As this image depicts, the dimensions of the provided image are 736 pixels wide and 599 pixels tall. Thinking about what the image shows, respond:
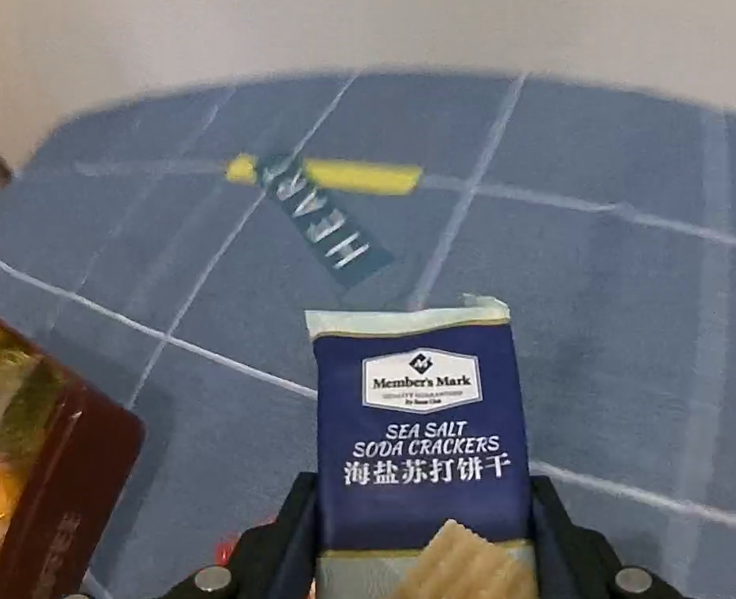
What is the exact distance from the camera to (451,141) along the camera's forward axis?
0.864 feet

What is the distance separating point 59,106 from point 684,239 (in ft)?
2.55

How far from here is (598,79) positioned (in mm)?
264

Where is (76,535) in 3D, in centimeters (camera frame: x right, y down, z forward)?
(-13.5, 10.0, 17.2)

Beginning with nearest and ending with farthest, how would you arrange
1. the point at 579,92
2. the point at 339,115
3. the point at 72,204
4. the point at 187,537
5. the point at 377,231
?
the point at 187,537 < the point at 377,231 < the point at 579,92 < the point at 339,115 < the point at 72,204

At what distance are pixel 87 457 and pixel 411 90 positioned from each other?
286mm

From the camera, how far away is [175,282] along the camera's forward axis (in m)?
0.27

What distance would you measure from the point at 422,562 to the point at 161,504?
13.7cm

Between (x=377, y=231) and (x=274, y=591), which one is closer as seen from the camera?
(x=274, y=591)

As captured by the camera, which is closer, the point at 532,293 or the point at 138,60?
the point at 532,293

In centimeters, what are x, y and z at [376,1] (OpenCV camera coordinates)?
(0.0, -20.8, 29.5)

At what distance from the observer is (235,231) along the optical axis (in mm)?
273

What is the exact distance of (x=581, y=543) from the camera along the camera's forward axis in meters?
0.08

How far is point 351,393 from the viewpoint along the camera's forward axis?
126 millimetres

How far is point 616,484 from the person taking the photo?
13.7 cm

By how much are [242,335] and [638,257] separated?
0.594 feet

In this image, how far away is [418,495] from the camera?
107mm

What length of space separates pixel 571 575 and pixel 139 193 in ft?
1.22

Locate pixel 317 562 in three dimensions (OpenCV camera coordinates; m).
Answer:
(-0.013, 0.060, 0.101)

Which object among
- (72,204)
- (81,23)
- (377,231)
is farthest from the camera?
(81,23)

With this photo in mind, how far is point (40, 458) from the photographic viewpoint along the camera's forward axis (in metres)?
0.16

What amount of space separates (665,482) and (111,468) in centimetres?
22.5

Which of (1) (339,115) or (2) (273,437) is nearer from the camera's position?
(2) (273,437)
